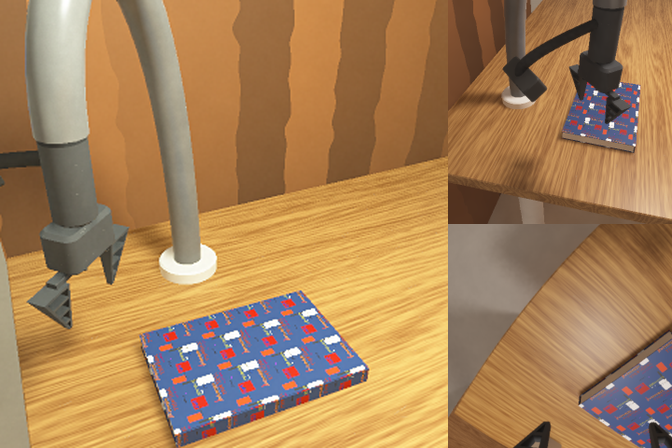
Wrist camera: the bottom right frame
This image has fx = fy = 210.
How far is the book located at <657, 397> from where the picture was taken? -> 26.1cm
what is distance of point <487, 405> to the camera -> 35.0cm
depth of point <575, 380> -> 29.3cm
